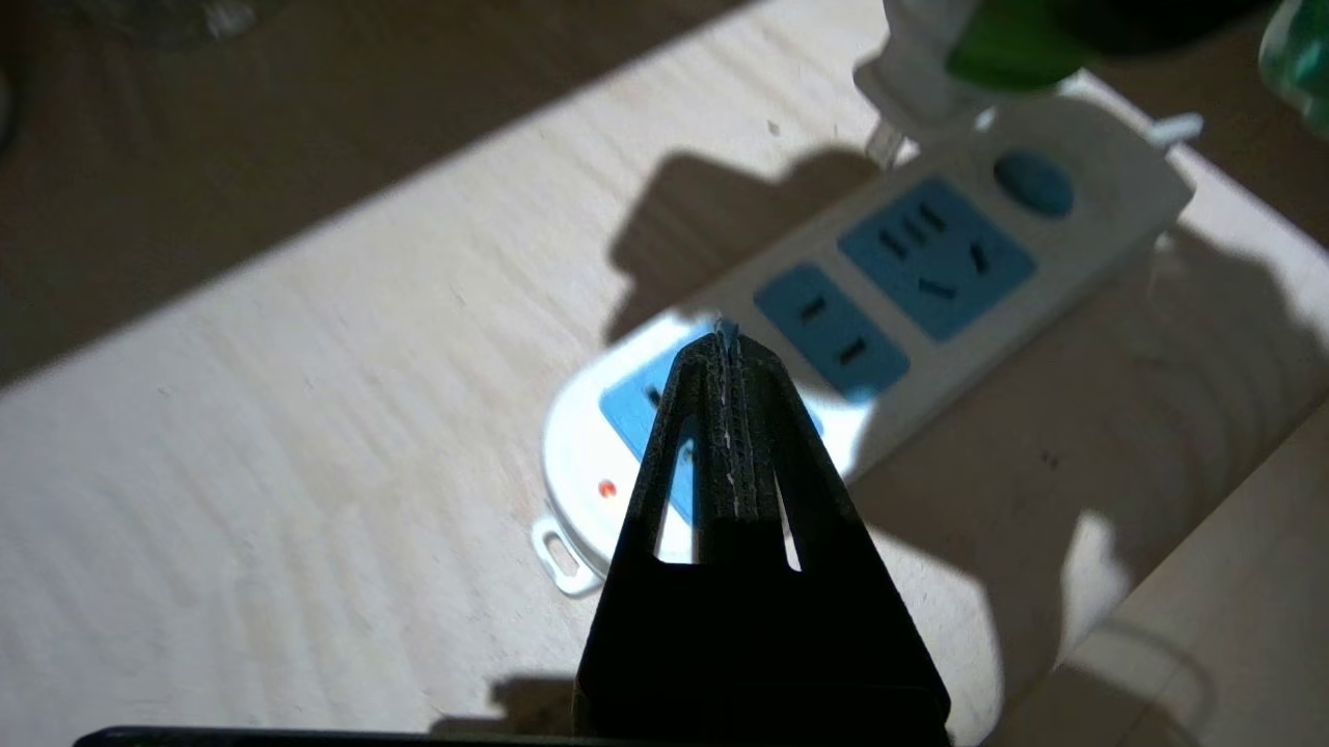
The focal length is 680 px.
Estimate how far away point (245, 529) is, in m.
0.165
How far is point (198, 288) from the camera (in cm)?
19.3
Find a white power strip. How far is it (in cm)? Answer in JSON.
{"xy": [952, 255], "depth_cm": 16.9}
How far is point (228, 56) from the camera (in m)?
0.232
